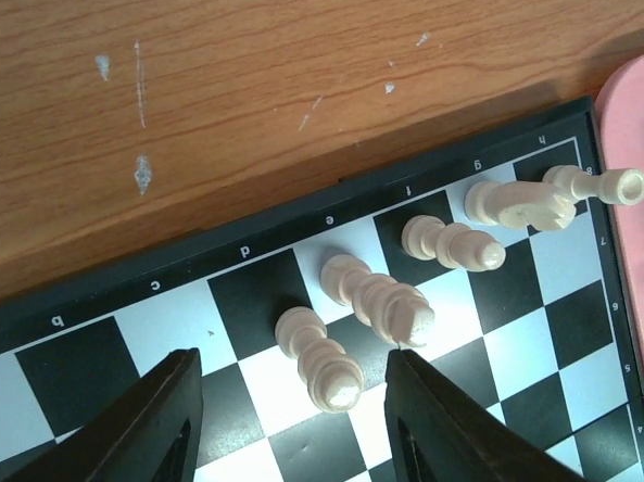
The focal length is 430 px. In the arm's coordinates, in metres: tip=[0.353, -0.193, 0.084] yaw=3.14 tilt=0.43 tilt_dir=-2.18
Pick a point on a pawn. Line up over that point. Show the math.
Pawn: pixel (333, 378)
Spot straight below the gripper: (255, 310)
Gap right in the picture ≈ 0.012 m
Gap up in the picture ≈ -0.005 m
Picture right, in the arm's axes = (cos(yaw), sin(yaw)) = (cos(3.14), sin(3.14)) = (-1.000, 0.002)
Picture up, in the arm's axes = (-sin(yaw), cos(yaw)) = (-0.002, -1.000)
Move = gap right * picture right + gap up * picture up = 0.012 * (-1.000, 0.002) + (-0.005) * (-0.002, -1.000) = (-0.012, 0.005) m
Goal = tip + move = (0.353, -0.193) + (-0.012, 0.005) = (0.341, -0.188) m
Distance to move = sqrt((-0.012)^2 + 0.005^2) = 0.013 m
Lined up already (within 0.02 m)? 0.013 < 0.02, so yes
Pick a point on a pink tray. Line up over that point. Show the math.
Pink tray: pixel (620, 99)
Spot straight below the gripper: (255, 310)
Gap right in the picture ≈ 0.170 m
Gap up in the picture ≈ 0.082 m
Picture right, in the arm's axes = (cos(yaw), sin(yaw)) = (cos(3.14), sin(3.14)) = (-1.000, 0.002)
Picture up, in the arm's axes = (-sin(yaw), cos(yaw)) = (-0.002, -1.000)
Move = gap right * picture right + gap up * picture up = 0.170 * (-1.000, 0.002) + 0.082 * (-0.002, -1.000) = (-0.170, -0.082) m
Goal = tip + move = (0.353, -0.193) + (-0.170, -0.082) = (0.183, -0.275) m
Distance to move = sqrt((-0.170)^2 + (-0.082)^2) = 0.189 m
Lined up already (within 0.02 m)? 0.189 >= 0.02, so no
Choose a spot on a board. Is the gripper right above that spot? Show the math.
Board: pixel (533, 340)
Spot straight below the gripper: (255, 310)
Gap right in the picture ≈ 0.118 m
Gap up in the picture ≈ -0.022 m
Picture right, in the arm's axes = (cos(yaw), sin(yaw)) = (cos(3.14), sin(3.14)) = (-1.000, 0.002)
Picture up, in the arm's axes = (-sin(yaw), cos(yaw)) = (-0.002, -1.000)
Move = gap right * picture right + gap up * picture up = 0.118 * (-1.000, 0.002) + (-0.022) * (-0.002, -1.000) = (-0.118, 0.022) m
Goal = tip + move = (0.353, -0.193) + (-0.118, 0.022) = (0.235, -0.171) m
Distance to move = sqrt((-0.118)^2 + 0.022^2) = 0.120 m
Lined up (within 0.02 m)? 0.120 >= 0.02, so no
